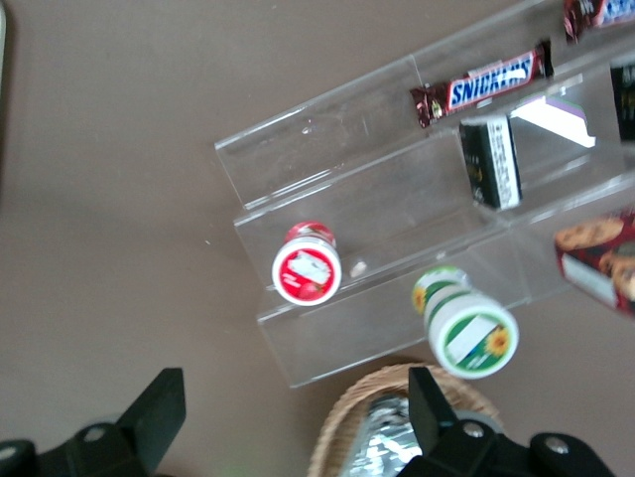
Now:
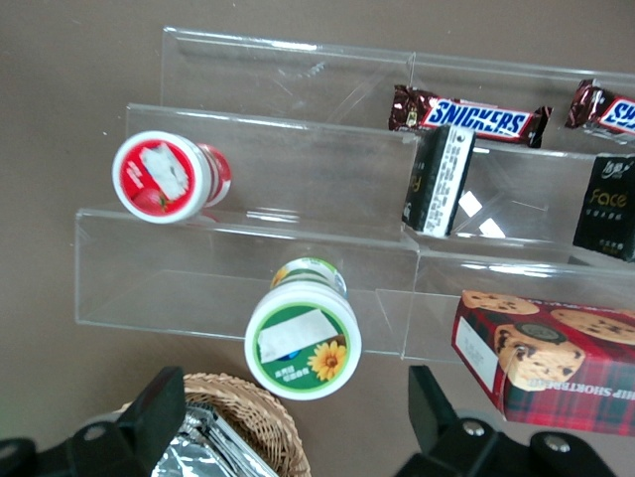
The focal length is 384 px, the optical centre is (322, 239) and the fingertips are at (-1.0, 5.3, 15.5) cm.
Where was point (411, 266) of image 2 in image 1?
[507, 237]
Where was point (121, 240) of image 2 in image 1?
[296, 323]
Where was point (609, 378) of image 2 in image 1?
out of view
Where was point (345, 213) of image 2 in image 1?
[427, 214]
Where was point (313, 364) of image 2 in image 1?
[488, 349]
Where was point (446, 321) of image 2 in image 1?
[549, 259]
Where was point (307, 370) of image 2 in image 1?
[486, 355]
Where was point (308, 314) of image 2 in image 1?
[472, 321]
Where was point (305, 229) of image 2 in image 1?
[413, 249]
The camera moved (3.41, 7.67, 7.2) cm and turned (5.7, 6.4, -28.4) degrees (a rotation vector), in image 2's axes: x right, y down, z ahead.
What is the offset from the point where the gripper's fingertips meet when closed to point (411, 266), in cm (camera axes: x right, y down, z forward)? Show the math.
Match in image 1: (507, 237)
Lens distortion: small
With the camera's turn undone = (507, 237) rotated by (-5.7, -6.4, 28.4) degrees = (431, 349)
Shift in y = 349 - 266 = 83 px
Pixels from centre = 349 - 239 = 110 px
Depth = (focal length × move down - pixels from centre × move ahead) / shift = (384 × 7.67 - 110 × 7.2) / 83 = (2945.28 - 792) / 83 = 2153.28 / 83 = 25.9 cm
Right of the camera = (x - centre x) × depth / focal length = (411 - 322) × 25.9 / 384 = 6.0 cm
Down from the camera = (y - centre y) × depth / focal length = (266 - 239) × 25.9 / 384 = 1.8 cm
From the fingertips = (right, down, depth) - fingertips = (6.0, 1.8, 25.9) - (-1.0, 5.3, 15.5) = (7.0, -3.5, 10.4) cm
Between the fingers? no
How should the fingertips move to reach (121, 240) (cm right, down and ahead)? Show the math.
Match in image 1: (296, 323)
Lens distortion: small
With the camera's turn undone = (296, 323) rotated by (-5.7, -6.4, 28.4) degrees = (205, 330)
Shift in y = 330 - 240 = 90 px
Pixels from centre = 330 - 239 = 91 px
Depth = (focal length × move down - pixels from centre × move ahead) / shift = (384 × 7.67 - 91 × 7.2) / 90 = (2945.28 - 655.2) / 90 = 2290.08 / 90 = 25.4 cm
Right of the camera = (x - centre x) × depth / focal length = (121 - 322) × 25.4 / 384 = -13.3 cm
Down from the camera = (y - centre y) × depth / focal length = (240 - 239) × 25.4 / 384 = 0.1 cm
From the fingertips = (right, down, depth) - fingertips = (-13.3, 0.1, 25.4) - (-1.0, 5.3, 15.5) = (-12.3, -5.2, 9.9) cm
Between the fingers? no
